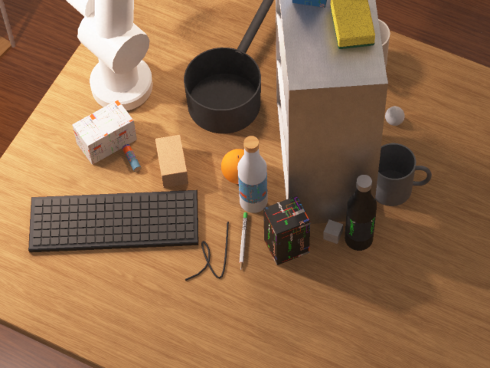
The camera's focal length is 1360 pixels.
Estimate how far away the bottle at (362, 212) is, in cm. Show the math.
True span ≈ 5.7 cm
Edge pixels: (347, 211), (375, 213)
Span in the image = sqrt((375 - 347)^2 + (213 - 211)^2) = 28 px
Depth = focal length * true span / span in the image = 1360 * 5.7 / 28 = 276.9 cm
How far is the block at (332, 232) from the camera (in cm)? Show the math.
True span ≈ 4.2 cm
Edge pixels: (329, 241), (336, 222)
Span in the image = sqrt((336 - 329)^2 + (241 - 222)^2) = 20 px
Depth = focal length * true span / span in the image = 1360 * 4.2 / 20 = 285.6 cm
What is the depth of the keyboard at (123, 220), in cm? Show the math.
True span ≈ 35.8 cm
Edge pixels: (29, 224), (198, 217)
Span in the image = sqrt((198 - 29)^2 + (224 - 217)^2) = 169 px
Depth = focal length * true span / span in the image = 1360 * 35.8 / 169 = 288.1 cm
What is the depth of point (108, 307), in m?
2.793
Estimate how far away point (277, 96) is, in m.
3.013
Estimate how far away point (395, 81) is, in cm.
306.9
